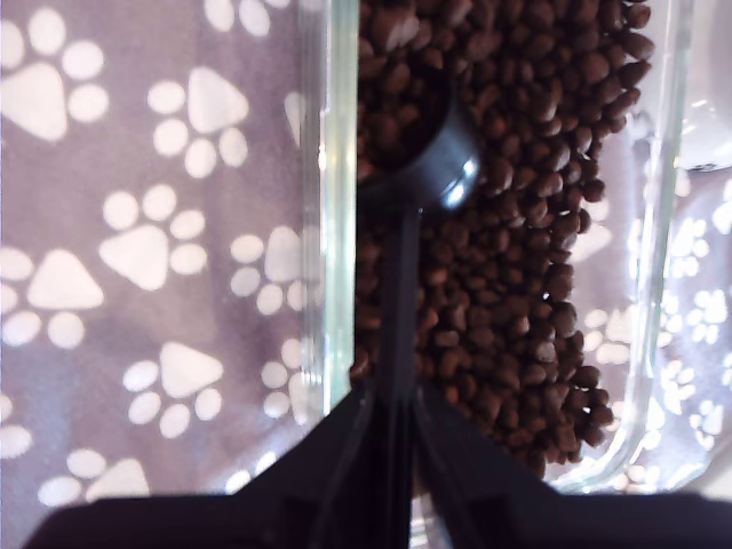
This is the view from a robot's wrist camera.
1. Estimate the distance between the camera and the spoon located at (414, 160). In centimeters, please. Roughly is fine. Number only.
15
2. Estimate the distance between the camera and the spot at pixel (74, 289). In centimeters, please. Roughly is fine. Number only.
16
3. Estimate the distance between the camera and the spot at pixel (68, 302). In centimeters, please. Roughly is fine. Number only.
16
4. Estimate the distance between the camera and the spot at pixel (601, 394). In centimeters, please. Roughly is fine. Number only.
18
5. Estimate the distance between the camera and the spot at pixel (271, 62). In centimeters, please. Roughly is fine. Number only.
17
